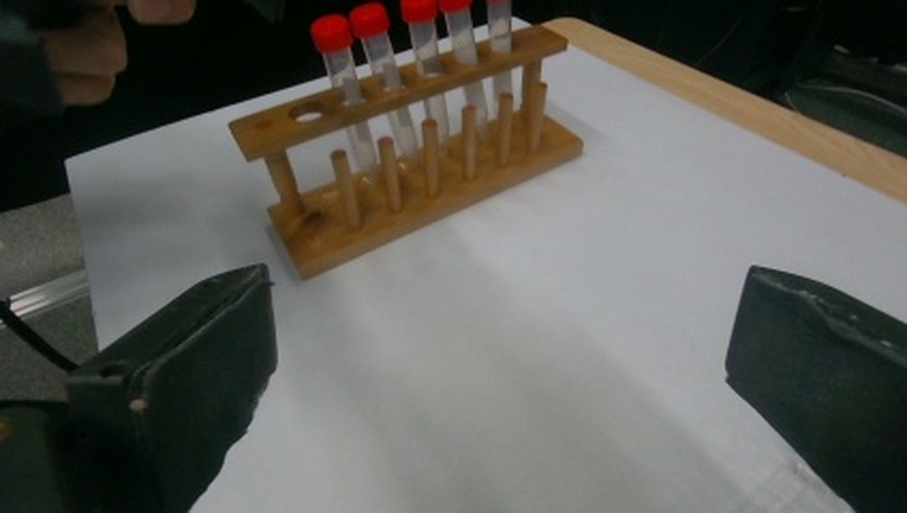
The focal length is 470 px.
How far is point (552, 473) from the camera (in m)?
0.217
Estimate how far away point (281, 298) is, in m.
0.292
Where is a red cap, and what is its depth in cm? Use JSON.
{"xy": [332, 37], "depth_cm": 25.8}
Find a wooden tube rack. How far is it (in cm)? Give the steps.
Location: (334, 219)
Edges: (278, 196), (541, 83)
Size in the image = sqrt((541 - 278)^2 + (196 - 83)^2) = 286 px
Actual size ≈ 19.7 cm
Distance from the camera = focal length * actual size / size in the image = 470 * 19.7 / 286 = 32.4 cm
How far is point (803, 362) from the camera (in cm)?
7.1
